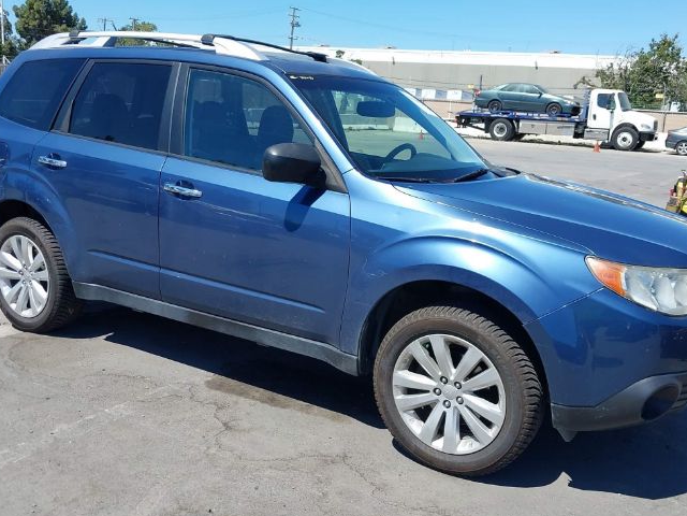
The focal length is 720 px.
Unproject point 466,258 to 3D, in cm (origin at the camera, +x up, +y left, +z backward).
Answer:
(0, -56, -325)

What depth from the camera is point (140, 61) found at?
4521 mm

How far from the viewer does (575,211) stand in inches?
141

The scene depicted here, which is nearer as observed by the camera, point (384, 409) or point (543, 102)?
point (384, 409)

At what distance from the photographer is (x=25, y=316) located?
5014 millimetres

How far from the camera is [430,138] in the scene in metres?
4.48

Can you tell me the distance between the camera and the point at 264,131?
4.03m

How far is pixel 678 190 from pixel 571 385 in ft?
15.7

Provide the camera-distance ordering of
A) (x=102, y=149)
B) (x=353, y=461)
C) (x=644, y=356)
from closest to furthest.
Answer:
(x=644, y=356) → (x=353, y=461) → (x=102, y=149)

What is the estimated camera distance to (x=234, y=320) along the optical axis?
4.08 metres

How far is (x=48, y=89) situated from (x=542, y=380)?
12.3 ft

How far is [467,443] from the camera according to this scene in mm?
3407

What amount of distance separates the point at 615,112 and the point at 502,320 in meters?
32.0

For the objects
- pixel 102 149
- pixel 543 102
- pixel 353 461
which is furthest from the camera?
pixel 543 102

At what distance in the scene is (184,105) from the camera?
427 centimetres

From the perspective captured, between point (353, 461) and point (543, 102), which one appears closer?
point (353, 461)

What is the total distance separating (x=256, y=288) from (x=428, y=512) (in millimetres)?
1474

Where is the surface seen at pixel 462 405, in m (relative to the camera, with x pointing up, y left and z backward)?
(-0.69, -0.56, -3.39)

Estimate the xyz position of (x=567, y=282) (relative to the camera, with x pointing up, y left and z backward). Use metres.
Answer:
(-0.10, -0.96, -3.08)

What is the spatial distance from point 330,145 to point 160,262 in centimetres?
130

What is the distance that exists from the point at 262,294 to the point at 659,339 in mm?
1985

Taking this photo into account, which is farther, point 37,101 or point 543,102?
point 543,102

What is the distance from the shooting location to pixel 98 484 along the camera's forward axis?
3266 mm
